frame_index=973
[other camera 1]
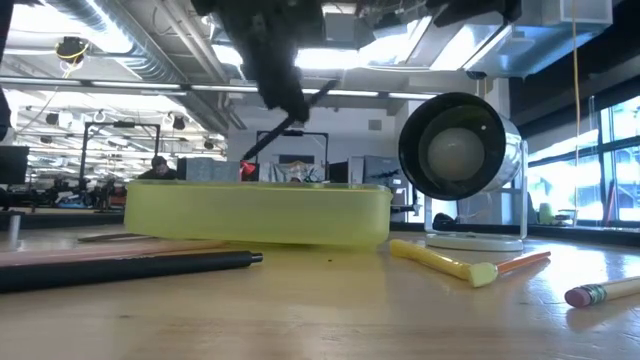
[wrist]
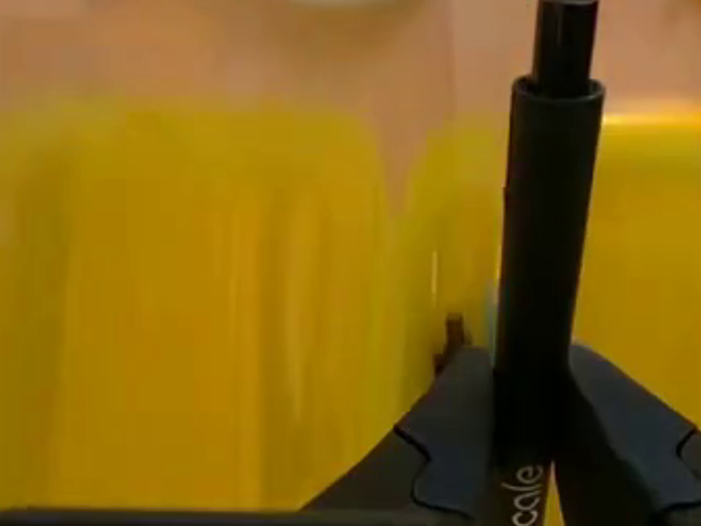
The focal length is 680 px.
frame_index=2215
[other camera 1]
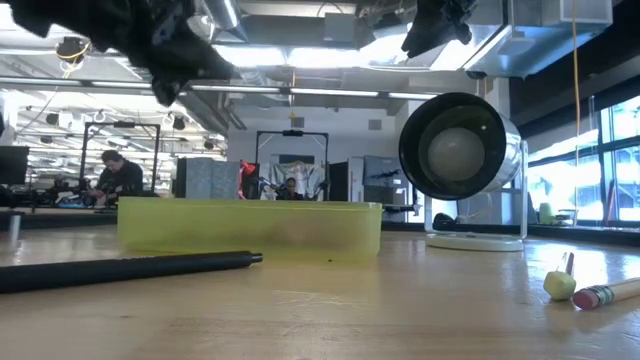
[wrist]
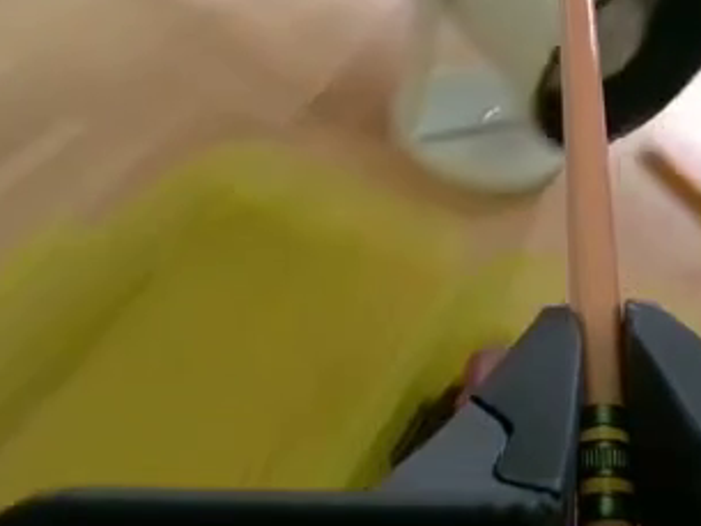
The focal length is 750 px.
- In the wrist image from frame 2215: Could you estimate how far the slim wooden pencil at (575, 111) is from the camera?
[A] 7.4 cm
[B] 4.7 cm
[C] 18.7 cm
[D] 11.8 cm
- [D] 11.8 cm
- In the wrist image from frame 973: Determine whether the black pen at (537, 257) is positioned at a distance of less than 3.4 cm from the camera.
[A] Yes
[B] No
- [B] No
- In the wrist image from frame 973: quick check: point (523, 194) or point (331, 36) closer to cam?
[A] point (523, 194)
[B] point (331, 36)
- [A] point (523, 194)
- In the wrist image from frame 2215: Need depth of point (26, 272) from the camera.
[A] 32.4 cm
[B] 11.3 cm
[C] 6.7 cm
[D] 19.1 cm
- [A] 32.4 cm
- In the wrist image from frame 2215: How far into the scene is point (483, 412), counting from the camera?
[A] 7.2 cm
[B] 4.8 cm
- [A] 7.2 cm
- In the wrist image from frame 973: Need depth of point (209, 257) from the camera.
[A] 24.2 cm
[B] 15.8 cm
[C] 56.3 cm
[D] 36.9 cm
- [A] 24.2 cm
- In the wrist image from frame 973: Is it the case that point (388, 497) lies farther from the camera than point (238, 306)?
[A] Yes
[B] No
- [B] No
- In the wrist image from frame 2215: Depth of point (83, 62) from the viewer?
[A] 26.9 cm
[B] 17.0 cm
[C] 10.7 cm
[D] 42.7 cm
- [D] 42.7 cm
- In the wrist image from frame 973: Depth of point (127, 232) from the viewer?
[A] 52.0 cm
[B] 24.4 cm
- [B] 24.4 cm
